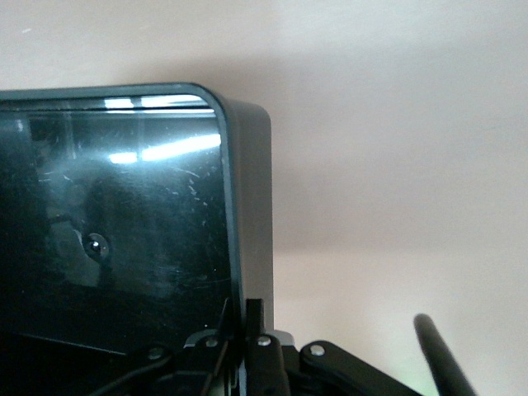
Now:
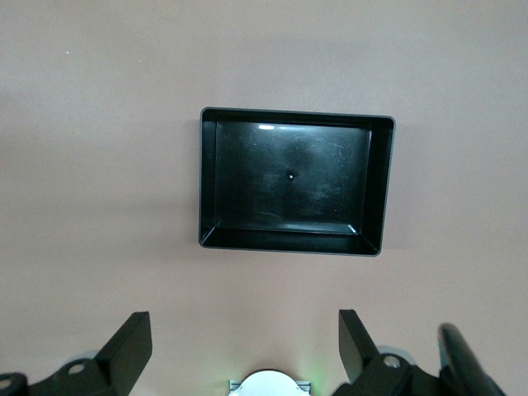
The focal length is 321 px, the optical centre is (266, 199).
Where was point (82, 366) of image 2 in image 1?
on the gripper
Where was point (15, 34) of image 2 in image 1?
out of view
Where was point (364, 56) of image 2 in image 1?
out of view
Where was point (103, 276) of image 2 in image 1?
hidden
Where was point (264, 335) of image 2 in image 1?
hidden
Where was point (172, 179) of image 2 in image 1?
hidden
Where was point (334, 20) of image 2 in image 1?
out of view
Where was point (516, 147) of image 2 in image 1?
out of view
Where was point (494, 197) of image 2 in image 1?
out of view
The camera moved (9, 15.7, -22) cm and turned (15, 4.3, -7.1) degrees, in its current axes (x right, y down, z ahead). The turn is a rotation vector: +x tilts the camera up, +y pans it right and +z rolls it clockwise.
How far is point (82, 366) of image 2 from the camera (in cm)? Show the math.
Match in image 1: it moves with the camera, so can't triangulate
Depth ≈ 10.3 cm
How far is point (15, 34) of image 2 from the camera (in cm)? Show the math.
Match in image 1: out of view, so can't triangulate
Depth ≈ 60.8 cm
